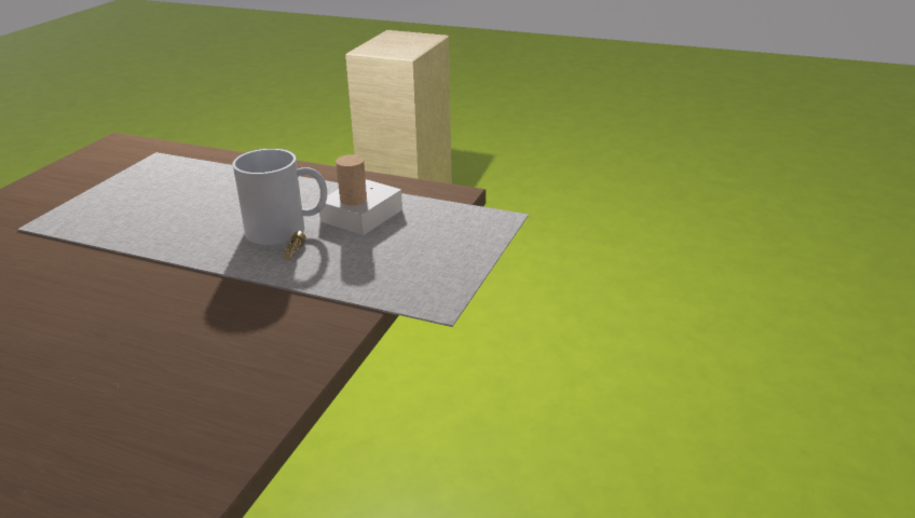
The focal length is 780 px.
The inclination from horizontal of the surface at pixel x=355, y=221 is 90 deg.
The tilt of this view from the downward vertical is 59 deg.
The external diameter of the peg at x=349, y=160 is 1.5 inches.
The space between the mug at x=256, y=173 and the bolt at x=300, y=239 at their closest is 0.3 inches.
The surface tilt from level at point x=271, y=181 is 90 deg.
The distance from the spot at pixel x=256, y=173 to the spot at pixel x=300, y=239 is 4.0 inches.
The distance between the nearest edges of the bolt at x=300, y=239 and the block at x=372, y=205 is 2.2 inches.
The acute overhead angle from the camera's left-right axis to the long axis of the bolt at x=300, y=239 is 81 deg.
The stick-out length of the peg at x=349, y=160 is 2.3 inches.
